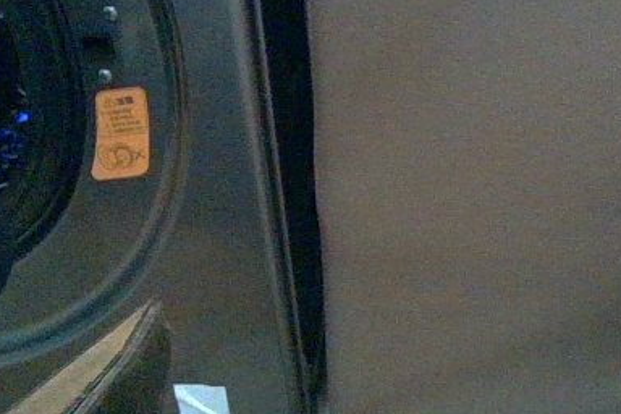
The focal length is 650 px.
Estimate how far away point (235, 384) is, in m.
0.516
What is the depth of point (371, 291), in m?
0.491
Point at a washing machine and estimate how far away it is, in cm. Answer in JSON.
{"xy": [201, 91], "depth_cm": 38.6}
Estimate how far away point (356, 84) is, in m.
0.401
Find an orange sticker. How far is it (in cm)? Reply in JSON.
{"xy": [120, 135], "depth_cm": 40.5}
